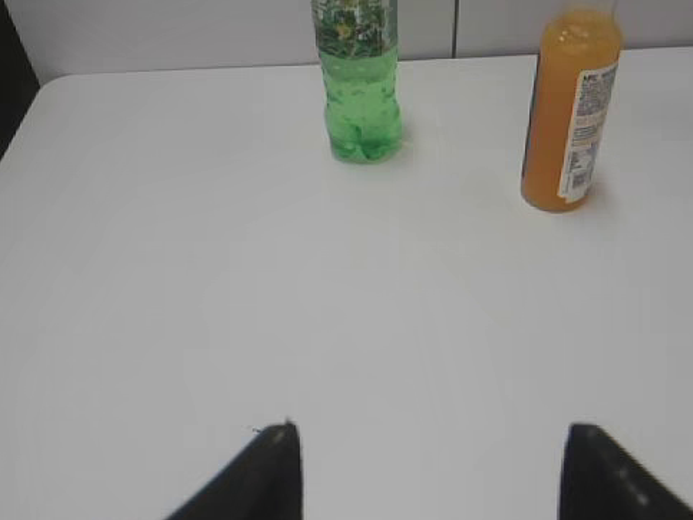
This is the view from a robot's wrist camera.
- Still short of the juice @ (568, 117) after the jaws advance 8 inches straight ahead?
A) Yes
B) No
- A
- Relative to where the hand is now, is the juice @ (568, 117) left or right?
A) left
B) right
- B
